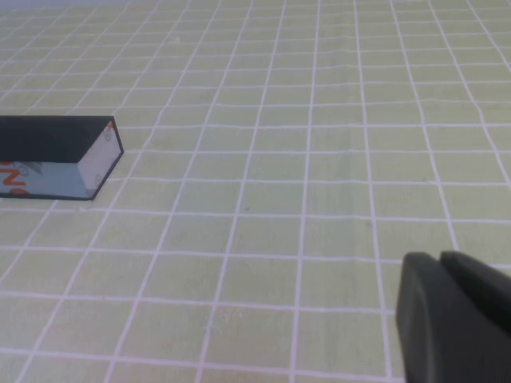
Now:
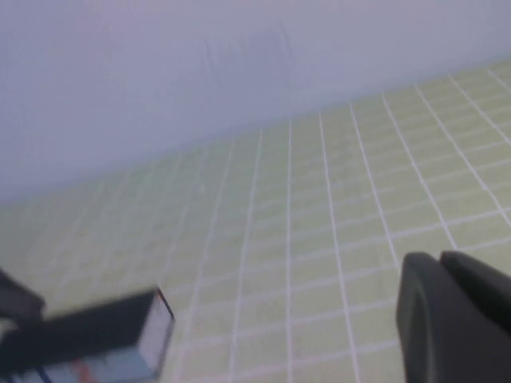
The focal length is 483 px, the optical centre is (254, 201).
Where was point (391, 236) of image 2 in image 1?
[364, 125]
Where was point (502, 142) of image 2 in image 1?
[496, 65]
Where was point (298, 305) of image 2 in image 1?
[254, 167]
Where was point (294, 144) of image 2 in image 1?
[286, 17]
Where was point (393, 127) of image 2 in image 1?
[392, 25]
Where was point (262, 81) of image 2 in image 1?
out of view
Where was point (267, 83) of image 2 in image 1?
out of view
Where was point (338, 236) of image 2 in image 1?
[311, 114]
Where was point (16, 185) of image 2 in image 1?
out of view
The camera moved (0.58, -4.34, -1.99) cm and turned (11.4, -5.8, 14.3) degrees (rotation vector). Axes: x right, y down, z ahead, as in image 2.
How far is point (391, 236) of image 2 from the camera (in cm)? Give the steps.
Match in image 1: (364, 125)
Lens distortion: small
With the camera's turn undone = (364, 125) rotated by (-11.4, 5.8, -14.3) degrees = (403, 189)
Shift in y = 189 − 236 = -47 px
Pixels from centre = 189 − 201 = -12 px
Depth = (focal length × move down − pixels from centre × move ahead) / shift = (483 × (-4.34) − (-12) × (-1.99)) / (-47) = (-2096.22 − 23.88) / (-47) = -2120.1 / (-47) = 45.1 cm
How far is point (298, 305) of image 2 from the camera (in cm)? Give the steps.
Match in image 1: (254, 167)
Lens distortion: small
With the camera's turn undone = (254, 167) rotated by (-11.4, 5.8, -14.3) degrees = (306, 258)
Shift in y = 258 − 305 = -47 px
Pixels from centre = 258 − 201 = 57 px
Depth = (focal length × move down − pixels from centre × move ahead) / shift = (483 × (-4.34) − 57 × (-1.99)) / (-47) = (-2096.22 − (-113.43)) / (-47) = -1982.79 / (-47) = 42.2 cm
